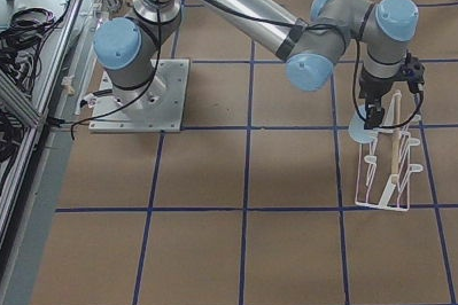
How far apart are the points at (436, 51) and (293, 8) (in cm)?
48.3
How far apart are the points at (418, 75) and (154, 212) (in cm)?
70.4
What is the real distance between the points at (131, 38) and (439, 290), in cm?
93.3
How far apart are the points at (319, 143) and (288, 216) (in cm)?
22.4
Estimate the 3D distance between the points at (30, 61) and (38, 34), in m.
0.172
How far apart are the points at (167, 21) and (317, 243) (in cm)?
67.2
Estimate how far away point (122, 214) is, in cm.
105.4
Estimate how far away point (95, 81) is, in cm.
125.1
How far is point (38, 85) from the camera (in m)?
2.070
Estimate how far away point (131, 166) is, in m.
1.121
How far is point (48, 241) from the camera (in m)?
1.025
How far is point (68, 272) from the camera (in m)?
0.984
